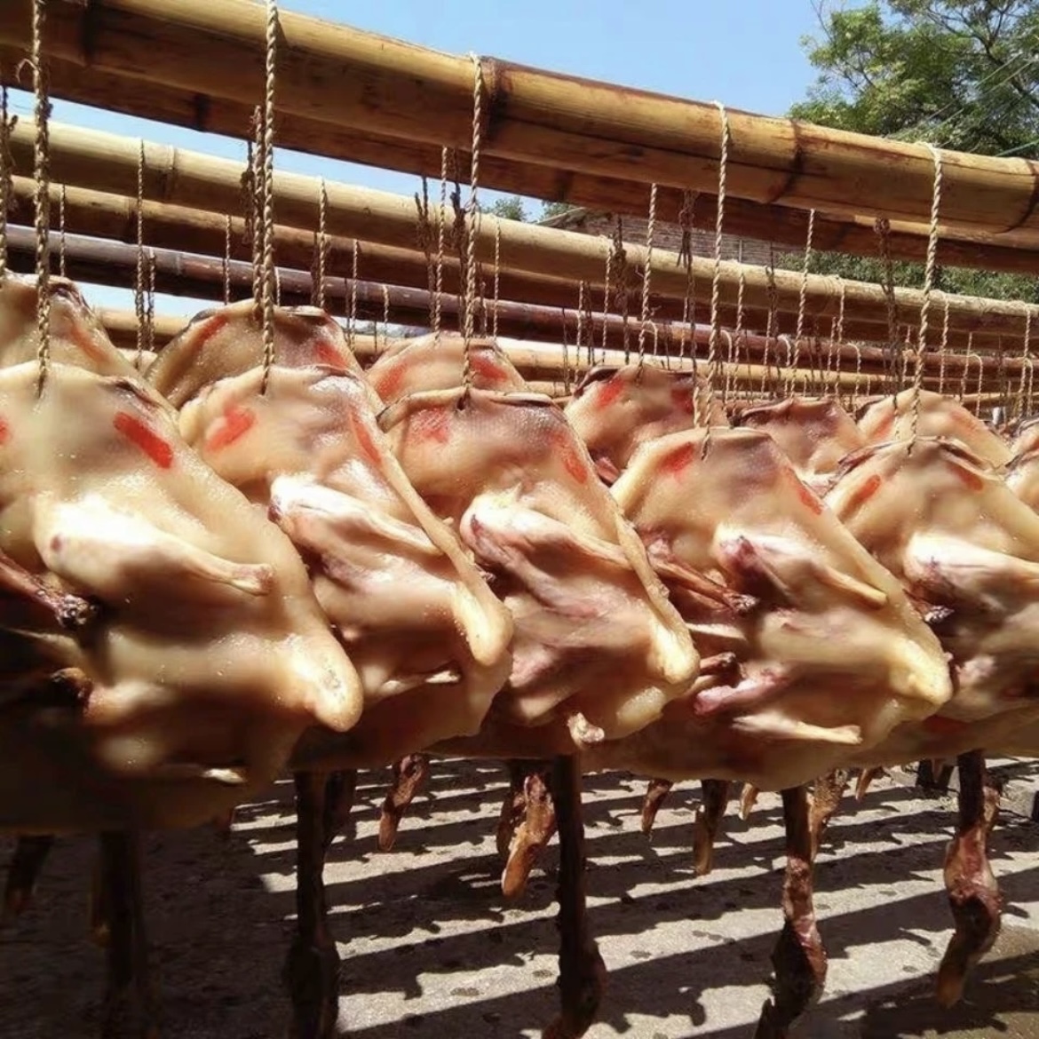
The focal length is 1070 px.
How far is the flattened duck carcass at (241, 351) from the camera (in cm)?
180.5
